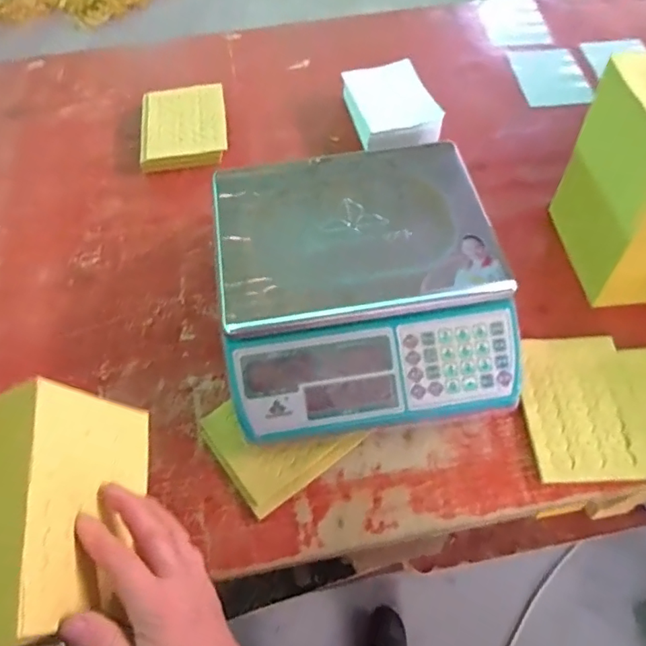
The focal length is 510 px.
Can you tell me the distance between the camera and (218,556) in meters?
0.489

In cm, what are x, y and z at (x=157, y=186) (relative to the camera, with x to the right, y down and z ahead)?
(-23.6, -19.5, 72.6)

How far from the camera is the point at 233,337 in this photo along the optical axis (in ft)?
1.649

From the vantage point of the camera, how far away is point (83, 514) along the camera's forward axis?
14.43 inches

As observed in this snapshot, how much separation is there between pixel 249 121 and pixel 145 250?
0.273 metres

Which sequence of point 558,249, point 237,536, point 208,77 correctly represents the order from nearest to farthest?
point 237,536 < point 558,249 < point 208,77

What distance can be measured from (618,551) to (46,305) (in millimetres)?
1342

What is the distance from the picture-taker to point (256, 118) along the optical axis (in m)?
0.798

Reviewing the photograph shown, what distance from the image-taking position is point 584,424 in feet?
1.748

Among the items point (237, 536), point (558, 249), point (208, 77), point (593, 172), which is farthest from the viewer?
point (208, 77)

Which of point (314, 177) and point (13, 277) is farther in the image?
point (13, 277)

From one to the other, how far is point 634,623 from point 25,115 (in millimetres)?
1635

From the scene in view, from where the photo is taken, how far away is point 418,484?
0.514 meters

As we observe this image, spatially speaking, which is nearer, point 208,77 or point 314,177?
point 314,177

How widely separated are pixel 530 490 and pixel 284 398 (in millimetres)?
260

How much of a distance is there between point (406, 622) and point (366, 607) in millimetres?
97

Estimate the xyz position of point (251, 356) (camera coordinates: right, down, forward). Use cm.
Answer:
(-7.1, 3.3, 50.7)

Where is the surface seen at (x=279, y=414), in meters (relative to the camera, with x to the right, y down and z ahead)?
(-0.043, 0.091, 0.508)

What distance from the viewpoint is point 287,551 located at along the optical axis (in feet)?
1.597

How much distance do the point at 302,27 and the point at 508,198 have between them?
51.1 centimetres

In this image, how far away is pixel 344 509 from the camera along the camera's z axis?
50.1cm

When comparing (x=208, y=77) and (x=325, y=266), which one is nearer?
(x=325, y=266)

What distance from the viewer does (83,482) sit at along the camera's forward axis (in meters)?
0.376
